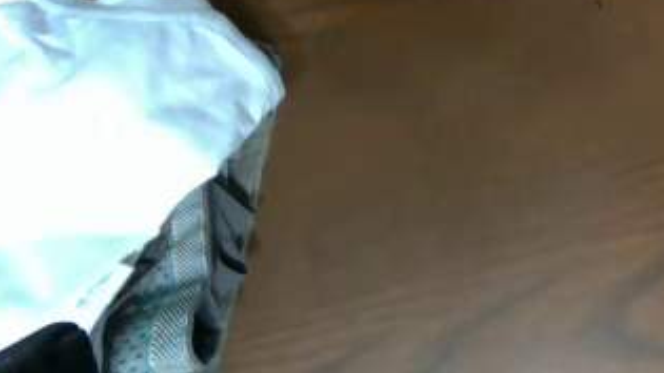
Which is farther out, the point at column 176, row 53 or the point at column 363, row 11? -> That would be the point at column 363, row 11.
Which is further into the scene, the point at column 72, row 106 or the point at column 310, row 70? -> That would be the point at column 310, row 70.
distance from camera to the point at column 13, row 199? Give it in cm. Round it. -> It's 34 centimetres away.
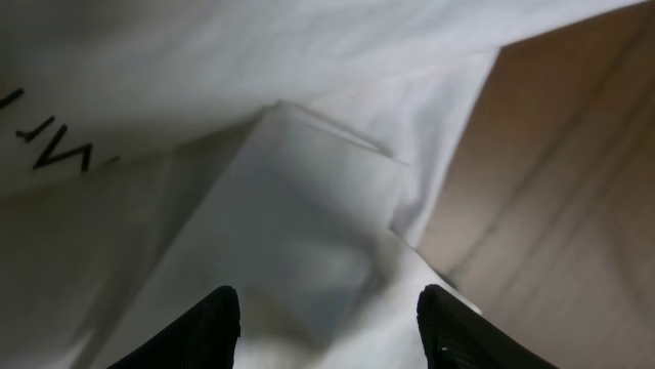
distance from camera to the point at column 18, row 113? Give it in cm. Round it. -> It's 10 centimetres away.
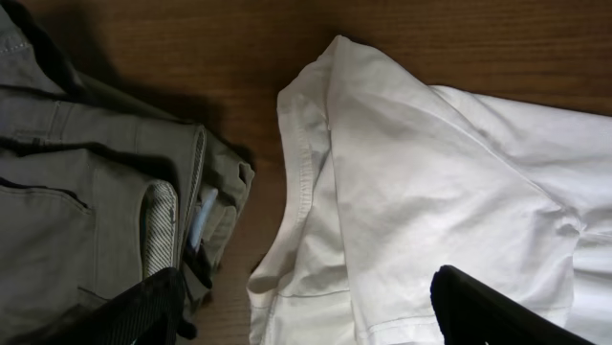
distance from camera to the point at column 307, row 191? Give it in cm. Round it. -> It's 26 centimetres away.
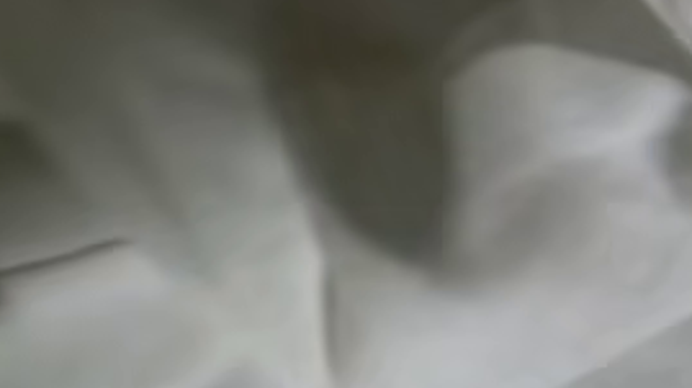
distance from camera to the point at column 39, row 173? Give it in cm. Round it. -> It's 10 centimetres away.
